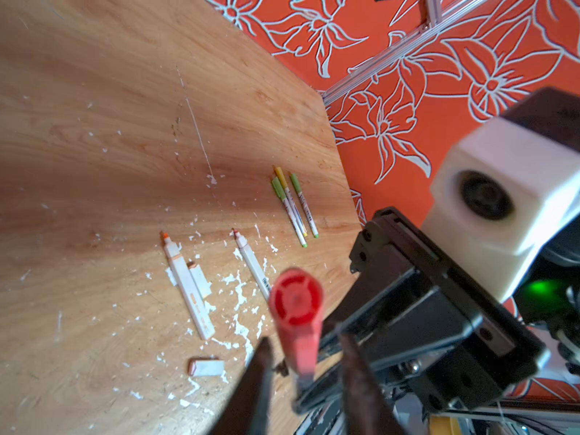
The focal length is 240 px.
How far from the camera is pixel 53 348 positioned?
196 millimetres

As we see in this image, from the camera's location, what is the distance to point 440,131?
715mm

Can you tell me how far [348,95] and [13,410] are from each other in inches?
38.54

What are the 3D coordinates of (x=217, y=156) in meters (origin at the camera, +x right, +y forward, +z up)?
(-0.111, 0.381, 0.089)

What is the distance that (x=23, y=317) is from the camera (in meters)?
0.19

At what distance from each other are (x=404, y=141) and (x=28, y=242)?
856 millimetres

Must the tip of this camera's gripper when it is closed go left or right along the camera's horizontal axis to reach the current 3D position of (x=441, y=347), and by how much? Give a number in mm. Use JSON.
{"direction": "right", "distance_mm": 64}

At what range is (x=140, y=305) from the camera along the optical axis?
247mm

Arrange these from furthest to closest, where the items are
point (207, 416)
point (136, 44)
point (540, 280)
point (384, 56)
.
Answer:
point (384, 56)
point (136, 44)
point (207, 416)
point (540, 280)

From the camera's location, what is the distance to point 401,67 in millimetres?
773

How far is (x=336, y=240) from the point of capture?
24.19 inches

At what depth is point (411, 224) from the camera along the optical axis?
150mm

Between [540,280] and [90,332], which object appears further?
[90,332]

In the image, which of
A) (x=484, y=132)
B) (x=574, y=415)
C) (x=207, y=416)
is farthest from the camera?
(x=574, y=415)

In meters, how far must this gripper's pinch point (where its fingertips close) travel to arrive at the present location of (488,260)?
0.09

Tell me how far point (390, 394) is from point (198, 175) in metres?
0.62

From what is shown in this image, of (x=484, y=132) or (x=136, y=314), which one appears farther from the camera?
(x=136, y=314)

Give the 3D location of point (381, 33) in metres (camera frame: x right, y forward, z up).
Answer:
(0.277, 0.705, 0.519)

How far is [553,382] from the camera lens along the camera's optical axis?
1.970ft

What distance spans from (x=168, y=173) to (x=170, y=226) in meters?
0.06

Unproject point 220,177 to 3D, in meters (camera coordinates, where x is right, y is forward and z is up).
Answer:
(-0.104, 0.376, 0.057)

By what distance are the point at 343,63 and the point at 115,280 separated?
0.83 metres

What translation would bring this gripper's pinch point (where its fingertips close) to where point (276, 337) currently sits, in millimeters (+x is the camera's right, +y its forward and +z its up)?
(-23, 273, -117)

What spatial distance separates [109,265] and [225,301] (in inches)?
5.24

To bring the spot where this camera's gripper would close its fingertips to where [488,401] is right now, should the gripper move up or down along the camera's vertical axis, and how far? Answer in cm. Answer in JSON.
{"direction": "down", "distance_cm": 3.5}

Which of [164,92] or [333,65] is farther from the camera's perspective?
[333,65]

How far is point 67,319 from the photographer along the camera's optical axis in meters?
0.21
